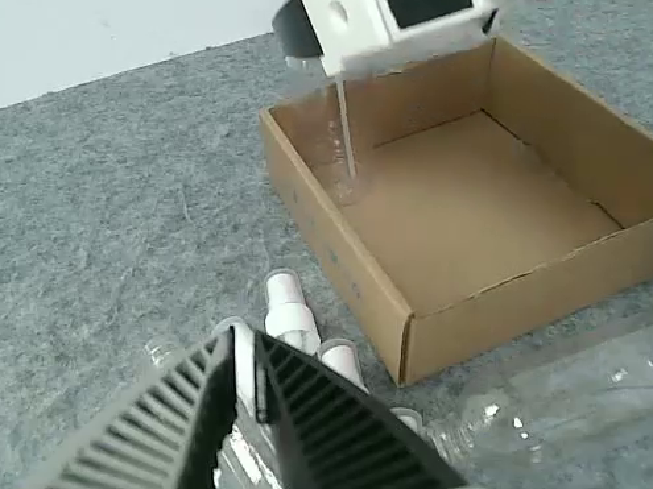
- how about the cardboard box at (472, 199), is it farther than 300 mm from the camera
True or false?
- true
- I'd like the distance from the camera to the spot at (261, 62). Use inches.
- 20 in
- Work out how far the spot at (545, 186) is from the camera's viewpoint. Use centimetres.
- 37 cm
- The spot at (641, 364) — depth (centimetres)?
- 27 cm
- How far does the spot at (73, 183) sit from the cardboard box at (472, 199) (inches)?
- 11 in
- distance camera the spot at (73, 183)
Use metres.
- 0.41 m
